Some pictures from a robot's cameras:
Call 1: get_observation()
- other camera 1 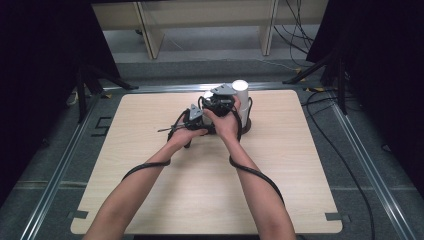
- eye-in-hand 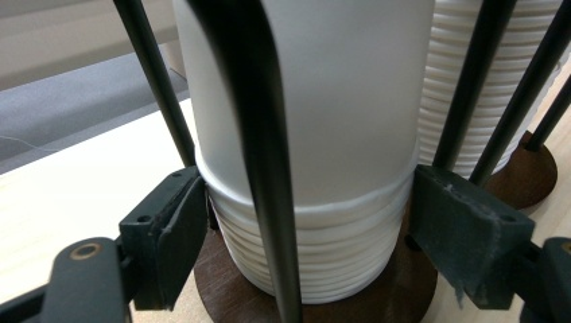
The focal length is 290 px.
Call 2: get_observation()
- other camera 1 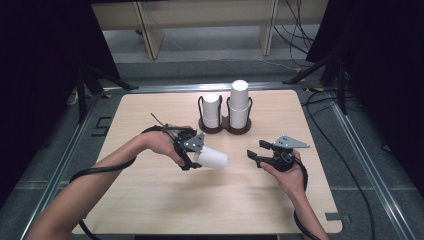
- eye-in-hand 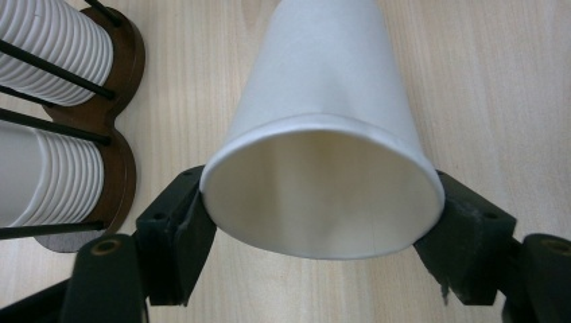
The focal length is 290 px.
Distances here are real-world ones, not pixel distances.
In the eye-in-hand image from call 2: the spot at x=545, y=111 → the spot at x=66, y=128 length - 291 millimetres.
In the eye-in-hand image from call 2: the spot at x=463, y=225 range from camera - 64 millimetres.
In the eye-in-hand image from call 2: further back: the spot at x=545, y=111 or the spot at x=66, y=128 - The spot at x=66, y=128.
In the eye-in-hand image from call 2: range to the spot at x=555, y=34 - 166 millimetres.
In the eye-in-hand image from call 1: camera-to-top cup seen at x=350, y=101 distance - 51 millimetres.
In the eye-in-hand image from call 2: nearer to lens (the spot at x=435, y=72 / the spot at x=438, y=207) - The spot at x=438, y=207.
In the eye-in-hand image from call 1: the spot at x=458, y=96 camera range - 72 millimetres.
